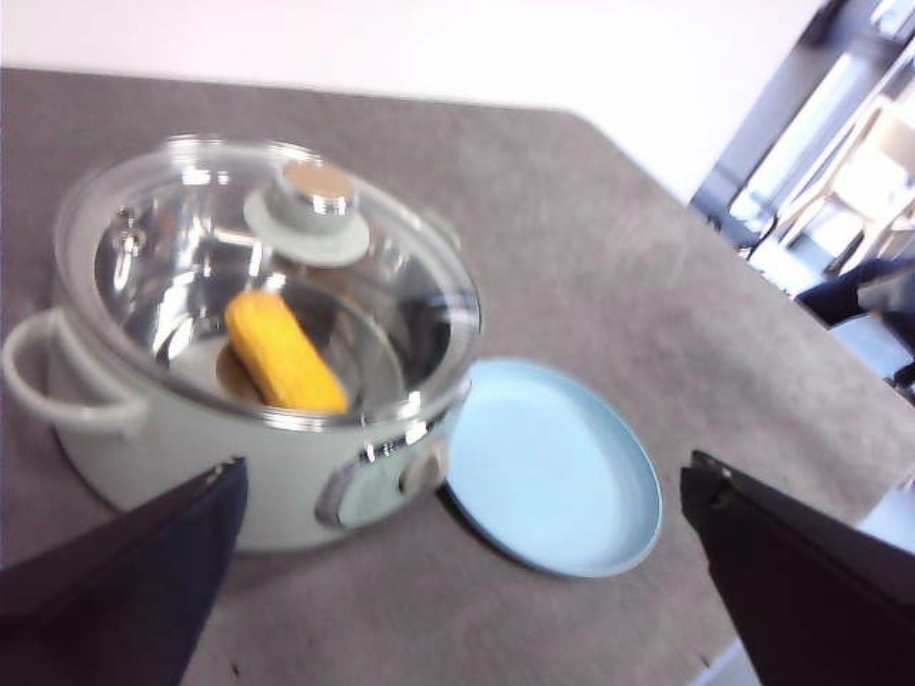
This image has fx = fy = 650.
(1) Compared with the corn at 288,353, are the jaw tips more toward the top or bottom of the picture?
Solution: bottom
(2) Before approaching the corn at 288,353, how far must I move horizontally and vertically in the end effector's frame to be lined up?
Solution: left: 11.3 cm, down: 7.7 cm
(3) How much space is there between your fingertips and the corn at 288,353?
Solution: 29.8 cm
